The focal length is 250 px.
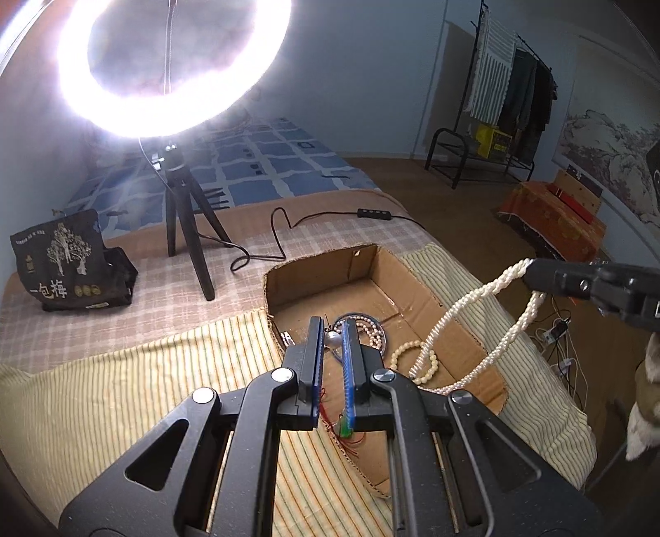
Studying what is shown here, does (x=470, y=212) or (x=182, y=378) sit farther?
(x=470, y=212)

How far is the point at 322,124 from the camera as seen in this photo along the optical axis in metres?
1.54

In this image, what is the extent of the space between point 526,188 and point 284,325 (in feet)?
5.30

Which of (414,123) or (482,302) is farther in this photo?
(414,123)

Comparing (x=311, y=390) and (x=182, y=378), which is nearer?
(x=311, y=390)

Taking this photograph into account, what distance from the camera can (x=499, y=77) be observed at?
1.24 m

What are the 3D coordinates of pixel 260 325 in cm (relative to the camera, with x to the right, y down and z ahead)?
(-8.5, 7.8, 29.4)

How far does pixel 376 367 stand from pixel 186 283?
33.1 centimetres

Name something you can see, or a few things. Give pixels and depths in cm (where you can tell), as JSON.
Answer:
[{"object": "silver bead", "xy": [332, 340]}, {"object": "dark printed bag", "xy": [62, 264]}, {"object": "long twisted pearl necklace", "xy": [466, 308]}, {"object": "open cardboard box", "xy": [416, 285], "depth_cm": 29.8}, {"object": "black tripod", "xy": [181, 215], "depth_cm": 27.5}]

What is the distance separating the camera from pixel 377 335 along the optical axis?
0.972 ft

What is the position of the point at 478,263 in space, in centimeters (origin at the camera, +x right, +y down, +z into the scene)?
(68.3, 1.1, 103.6)

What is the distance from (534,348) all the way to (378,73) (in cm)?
182.0

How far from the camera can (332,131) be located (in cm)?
161.2

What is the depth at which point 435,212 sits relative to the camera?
1.34 metres

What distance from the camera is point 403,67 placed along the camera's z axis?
1413 mm

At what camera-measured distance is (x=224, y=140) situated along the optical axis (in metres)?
0.88

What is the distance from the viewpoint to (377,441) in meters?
0.20

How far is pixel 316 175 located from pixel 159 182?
0.46 metres
